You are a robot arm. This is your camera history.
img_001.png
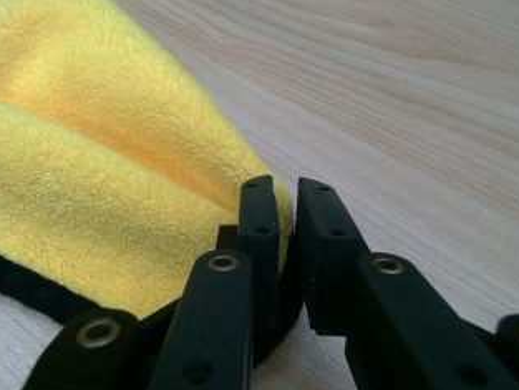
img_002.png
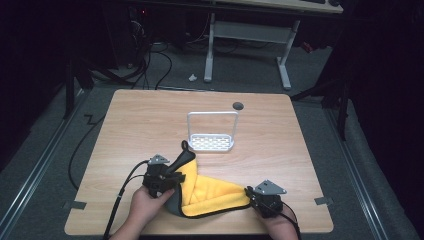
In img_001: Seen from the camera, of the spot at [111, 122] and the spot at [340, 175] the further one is the spot at [340, 175].
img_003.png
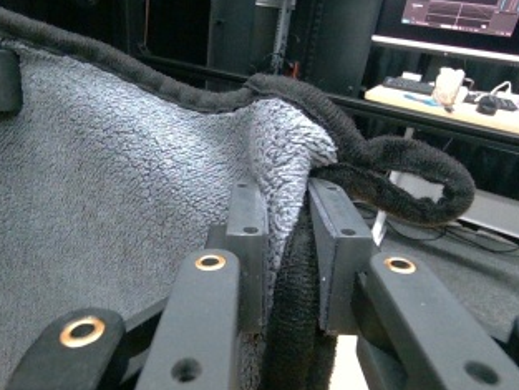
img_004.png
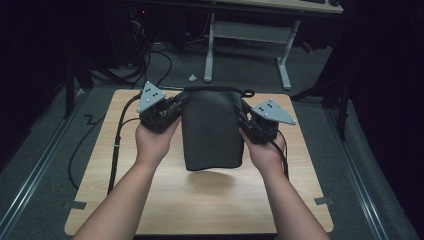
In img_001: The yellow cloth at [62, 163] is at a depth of 0.095 m.
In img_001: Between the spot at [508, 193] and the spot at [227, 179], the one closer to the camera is the spot at [227, 179].
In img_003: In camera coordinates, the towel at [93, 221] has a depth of 0.129 m.
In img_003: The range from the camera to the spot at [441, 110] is 1.030 m.
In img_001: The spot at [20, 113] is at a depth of 0.103 m.
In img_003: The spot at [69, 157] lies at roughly 0.135 m from the camera.
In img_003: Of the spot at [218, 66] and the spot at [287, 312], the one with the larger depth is the spot at [218, 66].
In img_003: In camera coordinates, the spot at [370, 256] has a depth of 0.077 m.
